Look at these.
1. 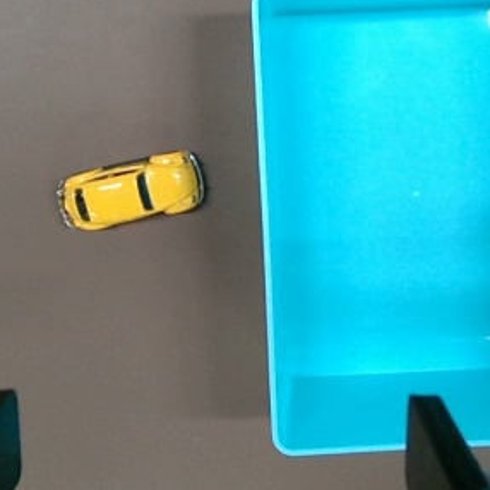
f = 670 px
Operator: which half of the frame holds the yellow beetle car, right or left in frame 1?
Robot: left
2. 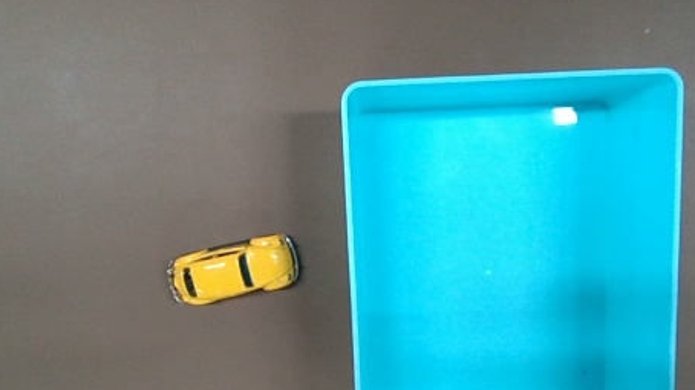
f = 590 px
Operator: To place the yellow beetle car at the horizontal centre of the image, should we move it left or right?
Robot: right
